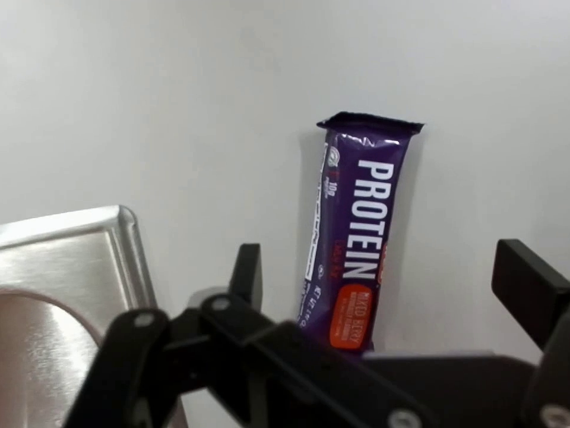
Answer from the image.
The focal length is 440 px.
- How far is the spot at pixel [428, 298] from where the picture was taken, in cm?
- I'd estimate 23.6 cm.
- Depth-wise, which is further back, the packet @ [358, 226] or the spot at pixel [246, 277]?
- The packet @ [358, 226] is further away.
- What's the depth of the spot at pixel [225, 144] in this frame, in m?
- 0.213 m, roughly.
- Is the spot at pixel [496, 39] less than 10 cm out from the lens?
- No.
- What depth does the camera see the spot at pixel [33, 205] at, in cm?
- Its depth is about 21.5 cm.
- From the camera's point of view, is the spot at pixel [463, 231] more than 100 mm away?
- Yes.
